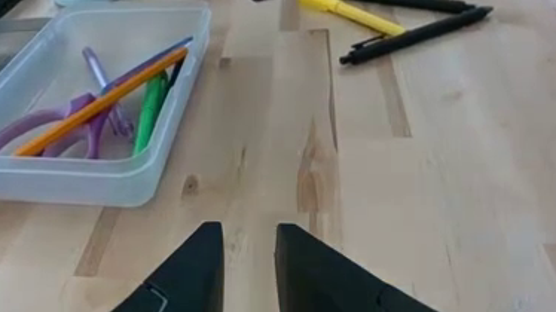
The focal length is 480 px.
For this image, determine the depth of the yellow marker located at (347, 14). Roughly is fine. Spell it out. forty-three centimetres
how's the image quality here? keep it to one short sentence it's brightly lit but a bit soft and low-res.
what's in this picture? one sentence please a wooden table with a clear plastic bin holding scissors and some pens, a few more pens lying on the table, and black gripper fingers at the bottom edge.
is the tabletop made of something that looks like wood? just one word yes
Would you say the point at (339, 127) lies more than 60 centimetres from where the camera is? no
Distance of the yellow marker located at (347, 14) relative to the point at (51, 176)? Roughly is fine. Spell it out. twenty-nine centimetres
